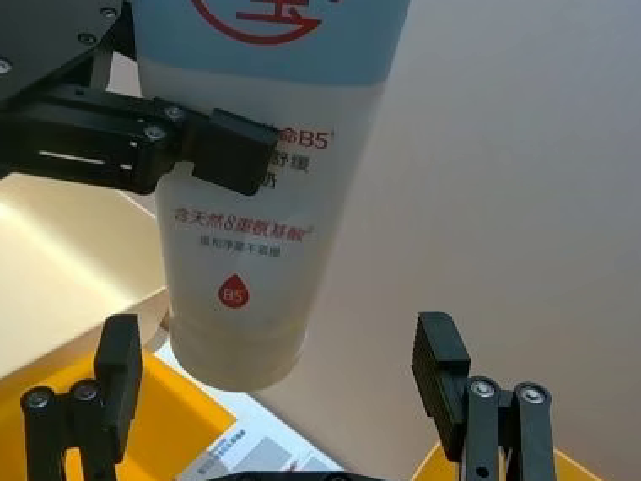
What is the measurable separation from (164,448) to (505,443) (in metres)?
0.29

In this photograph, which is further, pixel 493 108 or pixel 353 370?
pixel 353 370

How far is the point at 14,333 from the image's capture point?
0.46 metres

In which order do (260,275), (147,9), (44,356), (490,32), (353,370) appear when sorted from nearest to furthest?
(147,9)
(260,275)
(44,356)
(490,32)
(353,370)

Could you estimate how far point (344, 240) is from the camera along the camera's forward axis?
447 mm

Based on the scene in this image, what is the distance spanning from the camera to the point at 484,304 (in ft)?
1.37

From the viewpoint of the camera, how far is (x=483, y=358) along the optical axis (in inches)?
16.76

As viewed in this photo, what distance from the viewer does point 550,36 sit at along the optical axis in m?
0.36

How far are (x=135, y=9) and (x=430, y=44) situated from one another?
0.870 feet

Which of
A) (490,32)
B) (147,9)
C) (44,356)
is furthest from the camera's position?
(490,32)

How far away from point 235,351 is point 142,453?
229mm

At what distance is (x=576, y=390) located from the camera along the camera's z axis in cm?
40.6

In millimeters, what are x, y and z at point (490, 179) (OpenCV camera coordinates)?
(96, -35, 394)

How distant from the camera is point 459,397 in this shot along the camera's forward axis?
6.11 inches

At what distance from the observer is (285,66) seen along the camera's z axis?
0.501 feet

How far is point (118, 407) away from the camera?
0.15 meters

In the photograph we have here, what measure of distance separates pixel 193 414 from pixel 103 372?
0.773ft

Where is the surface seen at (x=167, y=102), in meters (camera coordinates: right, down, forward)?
(-0.038, -0.034, 0.160)

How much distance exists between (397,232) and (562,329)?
0.11 metres

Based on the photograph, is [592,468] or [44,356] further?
[592,468]

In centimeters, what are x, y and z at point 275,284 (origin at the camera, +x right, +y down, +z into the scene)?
(-1.3, 1.3, 19.4)

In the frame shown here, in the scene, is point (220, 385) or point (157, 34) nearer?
point (157, 34)

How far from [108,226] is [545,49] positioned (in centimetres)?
34.7
